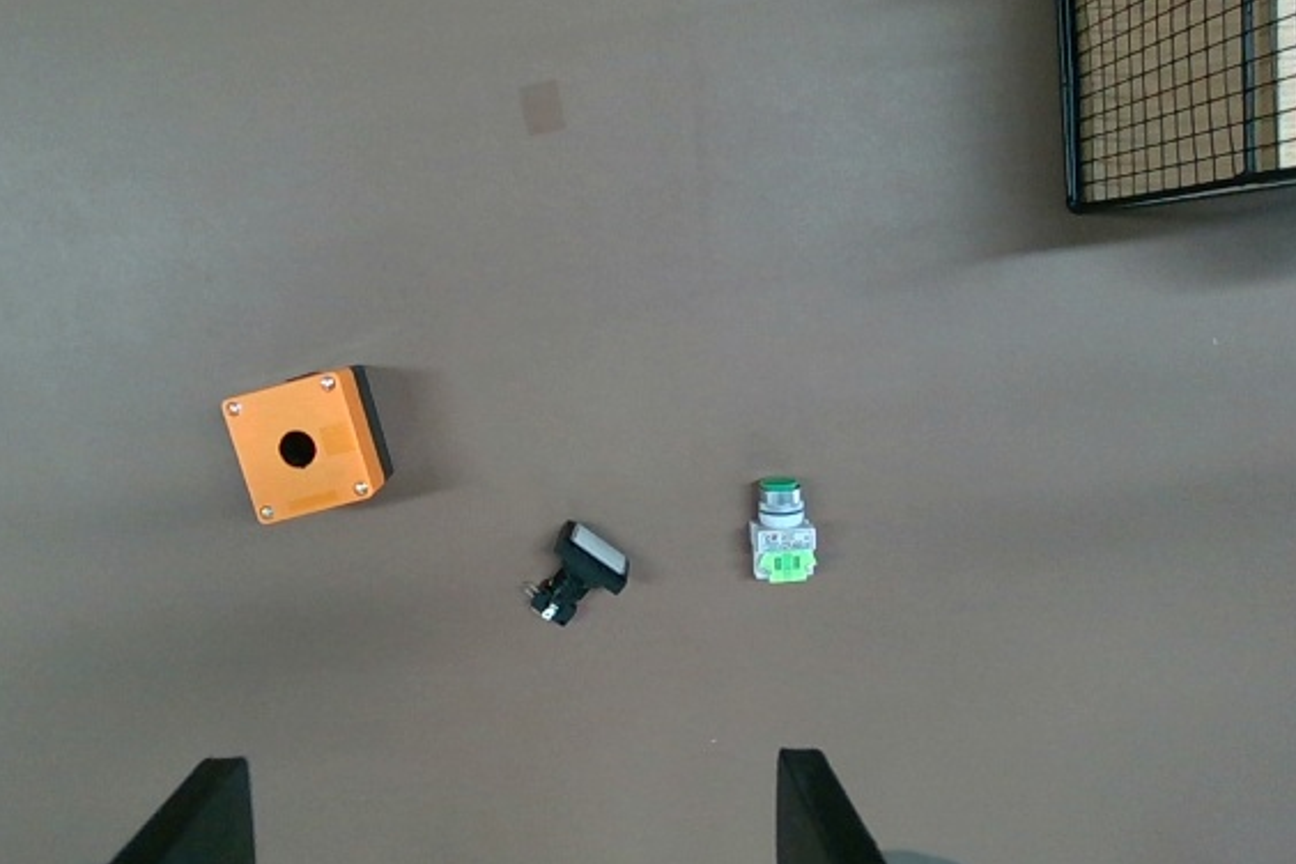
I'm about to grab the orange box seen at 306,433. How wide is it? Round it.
It's about 0.08 metres across.
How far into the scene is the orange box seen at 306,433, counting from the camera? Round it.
Maybe 0.51 metres.
